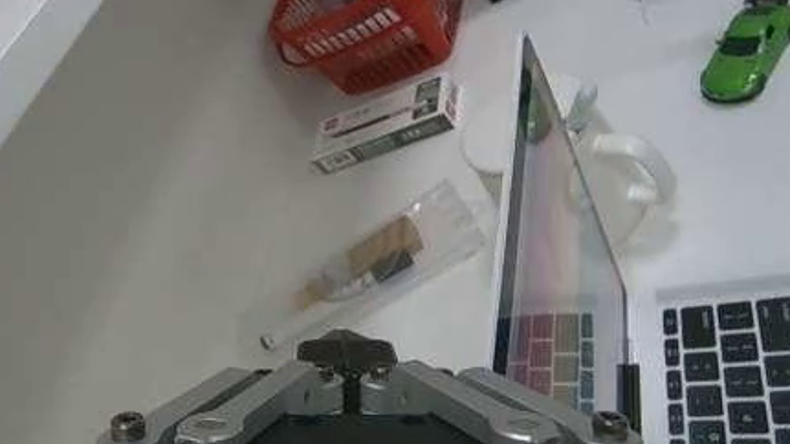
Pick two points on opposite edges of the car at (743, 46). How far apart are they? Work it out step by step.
Actual span ≈ 3.8 cm
Edges: (724, 35), (774, 65)
Span in the image = √((774 − 724)² + (65 − 35)²) = 58 px
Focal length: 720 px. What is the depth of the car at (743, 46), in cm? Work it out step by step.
Distance = focal length × actual span / span in the image = 720 × 3.8 / 58 = 47.2 cm
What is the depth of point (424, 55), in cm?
71.4
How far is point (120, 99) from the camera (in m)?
0.613
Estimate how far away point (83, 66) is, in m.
0.589
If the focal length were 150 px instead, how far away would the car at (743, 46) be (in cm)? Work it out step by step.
Distance = focal length × actual span / span in the image = 150 × 3.8 / 58 = 9.8 cm
